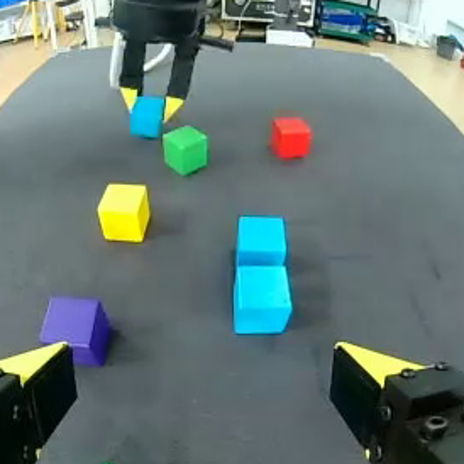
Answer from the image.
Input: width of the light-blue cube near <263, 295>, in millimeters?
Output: 32 millimeters
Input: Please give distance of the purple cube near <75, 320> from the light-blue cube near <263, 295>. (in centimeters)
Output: 10.5 centimeters
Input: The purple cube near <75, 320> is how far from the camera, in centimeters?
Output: 18.0 centimeters
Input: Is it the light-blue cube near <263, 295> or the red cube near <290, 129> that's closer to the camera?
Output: the light-blue cube
